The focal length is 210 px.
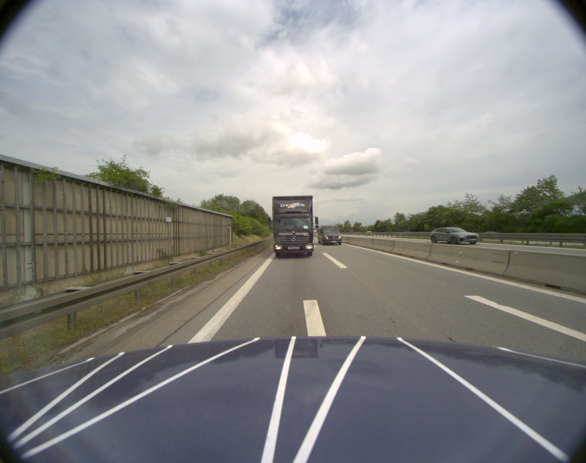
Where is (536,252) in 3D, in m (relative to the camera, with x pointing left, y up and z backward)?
(-14.83, -1.13, -12.59)

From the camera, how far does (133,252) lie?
7.05 m

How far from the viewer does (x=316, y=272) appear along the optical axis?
8.34 meters

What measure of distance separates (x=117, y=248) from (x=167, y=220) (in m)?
2.61

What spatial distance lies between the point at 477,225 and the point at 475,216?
2915mm

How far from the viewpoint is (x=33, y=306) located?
4.22m

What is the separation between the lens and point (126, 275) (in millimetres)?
6716

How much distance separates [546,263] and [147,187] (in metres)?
12.6

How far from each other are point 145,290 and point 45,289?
240cm

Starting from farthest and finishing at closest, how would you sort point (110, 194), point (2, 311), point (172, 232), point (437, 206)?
point (437, 206) → point (172, 232) → point (110, 194) → point (2, 311)

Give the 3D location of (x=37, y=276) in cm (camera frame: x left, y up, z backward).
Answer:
(550, -91, -441)

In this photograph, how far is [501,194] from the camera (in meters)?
52.2

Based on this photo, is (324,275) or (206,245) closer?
(324,275)

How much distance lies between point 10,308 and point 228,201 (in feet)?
125

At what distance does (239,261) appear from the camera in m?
12.0

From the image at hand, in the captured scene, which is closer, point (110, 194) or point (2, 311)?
point (2, 311)

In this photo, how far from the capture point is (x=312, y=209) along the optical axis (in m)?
13.2

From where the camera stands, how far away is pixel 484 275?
6.70 meters

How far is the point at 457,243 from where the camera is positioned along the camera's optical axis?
65.9ft

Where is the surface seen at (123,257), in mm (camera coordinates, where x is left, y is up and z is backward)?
(5514, -756, -6649)

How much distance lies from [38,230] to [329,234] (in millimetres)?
21434

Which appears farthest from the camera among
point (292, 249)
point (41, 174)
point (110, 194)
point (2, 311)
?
point (292, 249)

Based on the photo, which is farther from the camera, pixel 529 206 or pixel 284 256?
pixel 529 206
